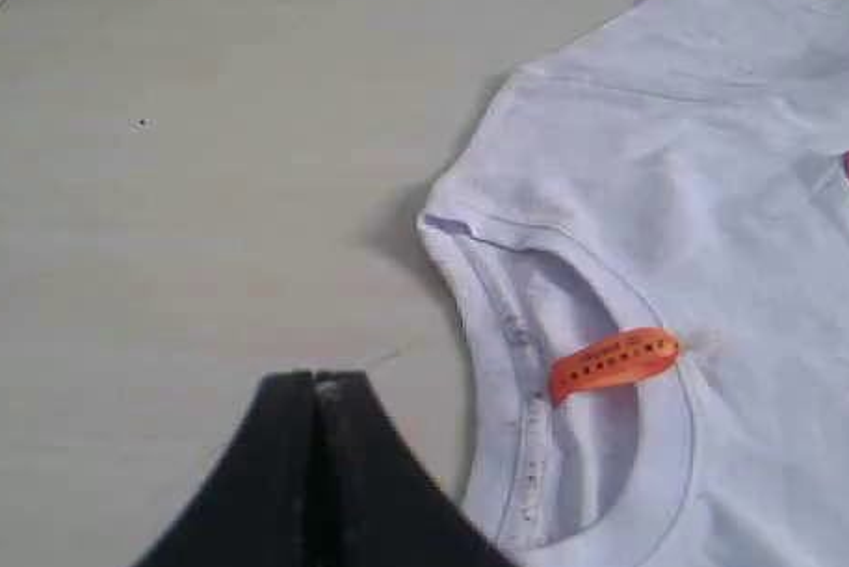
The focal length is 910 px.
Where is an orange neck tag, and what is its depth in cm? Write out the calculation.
Position in the image: (638, 354)
Edges: (550, 380), (678, 342)
Apparent span = √((678 - 550)² + (380 - 342)²) = 134 px
Real span ≈ 4.8 cm
Distance = focal length × real span / apparent span = 910 × 4.8 / 134 = 32.6 cm
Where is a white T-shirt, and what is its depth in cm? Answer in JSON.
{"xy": [651, 177], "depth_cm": 44.5}
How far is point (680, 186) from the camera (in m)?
0.434
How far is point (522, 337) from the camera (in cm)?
36.5
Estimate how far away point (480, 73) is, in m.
0.550
